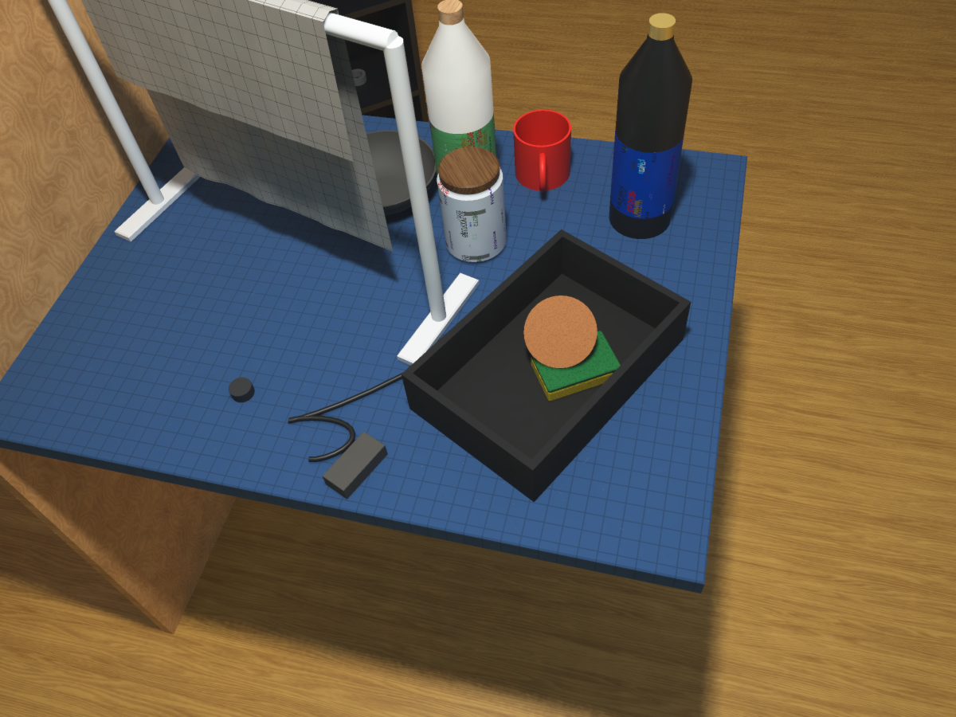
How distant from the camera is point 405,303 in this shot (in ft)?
3.800

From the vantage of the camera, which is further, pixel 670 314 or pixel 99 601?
pixel 99 601

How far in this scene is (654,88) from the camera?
100.5cm

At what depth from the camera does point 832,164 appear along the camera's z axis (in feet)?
7.684

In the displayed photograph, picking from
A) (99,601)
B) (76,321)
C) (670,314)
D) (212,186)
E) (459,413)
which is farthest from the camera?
(99,601)

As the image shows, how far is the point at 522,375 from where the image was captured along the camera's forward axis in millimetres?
1070

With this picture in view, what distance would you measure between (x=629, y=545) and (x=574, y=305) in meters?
0.296

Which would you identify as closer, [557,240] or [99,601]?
[557,240]

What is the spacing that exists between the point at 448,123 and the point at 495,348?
301 millimetres

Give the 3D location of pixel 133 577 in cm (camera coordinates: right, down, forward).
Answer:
(-61.3, 39.1, 151.1)

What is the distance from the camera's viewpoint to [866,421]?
185.9 centimetres

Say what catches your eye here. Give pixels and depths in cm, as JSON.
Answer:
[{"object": "mug", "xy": [546, 159], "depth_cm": 122.2}, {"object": "block", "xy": [354, 465], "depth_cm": 98.7}]

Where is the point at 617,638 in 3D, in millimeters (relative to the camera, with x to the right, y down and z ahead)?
(266, 534, 1618)

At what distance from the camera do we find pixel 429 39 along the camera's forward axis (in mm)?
2829

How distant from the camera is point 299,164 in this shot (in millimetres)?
1057

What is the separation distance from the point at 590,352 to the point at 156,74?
62.3 centimetres

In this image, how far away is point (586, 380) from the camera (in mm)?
1033

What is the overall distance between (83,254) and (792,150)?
1.903 m
